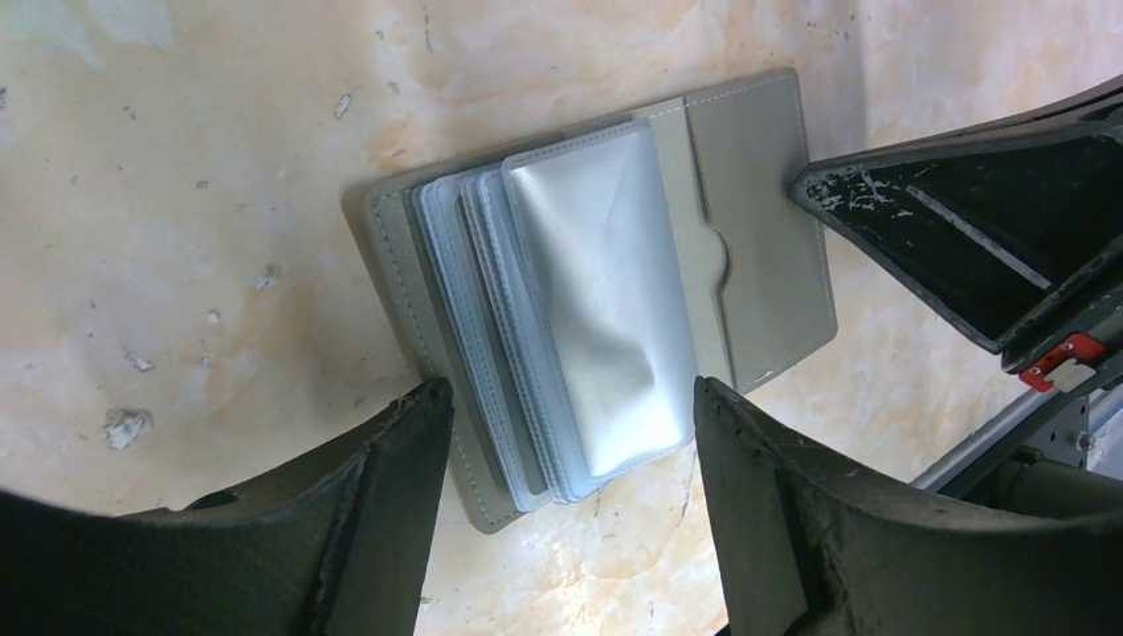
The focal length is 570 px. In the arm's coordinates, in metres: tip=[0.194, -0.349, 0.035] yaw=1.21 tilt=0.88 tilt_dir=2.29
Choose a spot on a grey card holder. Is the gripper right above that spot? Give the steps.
Grey card holder: pixel (711, 146)
Spot straight below the gripper: (559, 387)
Offset right in the image ≈ 0.061 m
Offset up in the image ≈ 0.070 m
Image right, in the arm's axes = (cos(yaw), sin(yaw)) = (cos(1.21), sin(1.21)) = (0.353, 0.936)
Image up, in the arm's axes = (-sin(yaw), cos(yaw)) = (-0.936, 0.353)
Move = offset right * image right + offset up * image up = 0.061 * (0.353, 0.936) + 0.070 * (-0.936, 0.353) = (-0.044, 0.082) m
Target = tip + move = (0.194, -0.349) + (-0.044, 0.082) = (0.150, -0.267) m
Length of the move = sqrt((-0.044)^2 + 0.082^2) = 0.093 m
Lined up (within 0.02 m)? 0.093 >= 0.02, so no
